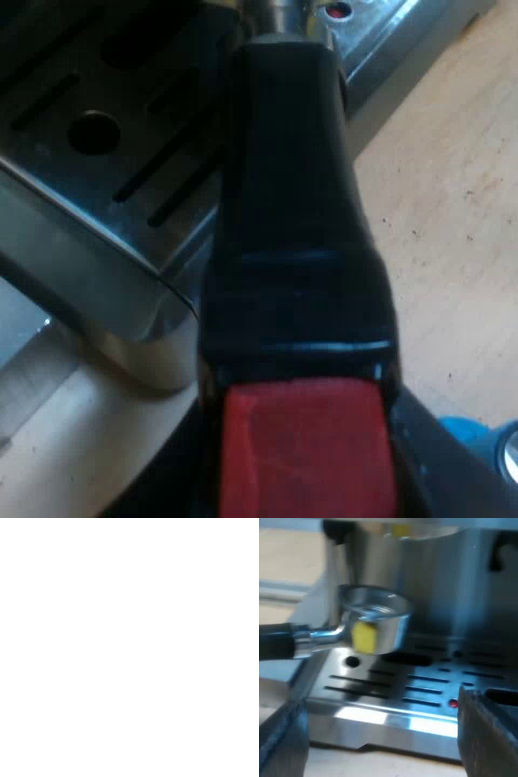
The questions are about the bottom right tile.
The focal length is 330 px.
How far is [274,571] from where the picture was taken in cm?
61.7

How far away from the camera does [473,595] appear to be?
0.345 m

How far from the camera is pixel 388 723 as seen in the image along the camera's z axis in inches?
11.71

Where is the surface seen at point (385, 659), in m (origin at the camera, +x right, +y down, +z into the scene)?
(-0.004, 0.014, 0.355)

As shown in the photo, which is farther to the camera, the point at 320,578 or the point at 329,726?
the point at 320,578

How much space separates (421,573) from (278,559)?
0.411 m

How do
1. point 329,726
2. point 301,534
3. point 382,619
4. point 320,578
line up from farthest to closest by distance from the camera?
point 301,534 → point 320,578 → point 329,726 → point 382,619

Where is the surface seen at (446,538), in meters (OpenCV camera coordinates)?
(0.054, -0.102, 0.314)

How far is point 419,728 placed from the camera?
0.963 feet

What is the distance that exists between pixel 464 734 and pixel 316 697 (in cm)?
22.5

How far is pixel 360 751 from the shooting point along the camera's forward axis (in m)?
0.334

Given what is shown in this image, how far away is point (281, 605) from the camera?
528 millimetres

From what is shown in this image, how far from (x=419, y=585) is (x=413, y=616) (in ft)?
0.132

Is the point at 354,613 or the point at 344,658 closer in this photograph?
the point at 354,613

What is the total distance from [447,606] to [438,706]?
11.3 cm

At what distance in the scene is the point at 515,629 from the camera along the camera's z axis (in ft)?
1.178

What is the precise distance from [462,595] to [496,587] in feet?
0.108

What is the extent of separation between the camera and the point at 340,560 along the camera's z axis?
0.350m

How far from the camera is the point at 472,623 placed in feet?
1.198

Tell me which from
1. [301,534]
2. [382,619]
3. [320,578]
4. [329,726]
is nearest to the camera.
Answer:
[382,619]

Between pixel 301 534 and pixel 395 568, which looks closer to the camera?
pixel 395 568

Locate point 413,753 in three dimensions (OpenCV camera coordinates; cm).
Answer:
(2.5, 10.6, 33.1)

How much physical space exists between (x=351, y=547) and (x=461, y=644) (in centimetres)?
15.8
